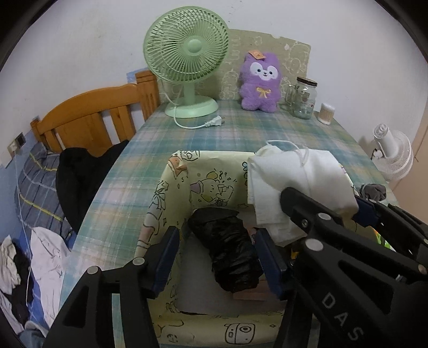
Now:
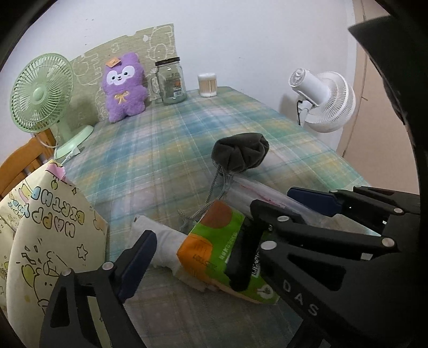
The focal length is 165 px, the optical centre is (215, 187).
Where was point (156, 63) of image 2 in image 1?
[298, 79]
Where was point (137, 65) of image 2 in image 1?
[279, 70]
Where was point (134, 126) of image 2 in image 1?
[279, 127]
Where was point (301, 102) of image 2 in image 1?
[376, 150]
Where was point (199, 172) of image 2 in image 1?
hidden
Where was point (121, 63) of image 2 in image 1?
[265, 59]
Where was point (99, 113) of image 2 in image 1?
[222, 91]
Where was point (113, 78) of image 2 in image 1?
[258, 70]
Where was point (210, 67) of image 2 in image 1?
[325, 96]
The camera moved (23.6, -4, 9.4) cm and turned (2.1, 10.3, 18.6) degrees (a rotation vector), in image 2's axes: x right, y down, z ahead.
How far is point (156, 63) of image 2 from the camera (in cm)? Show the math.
In image 1: (298, 79)
Lens distortion: too large to triangulate
Depth ~ 33.3 cm
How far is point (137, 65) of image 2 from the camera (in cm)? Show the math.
In image 1: (279, 70)
Lens distortion: too large to triangulate
Depth ~ 34.9 cm
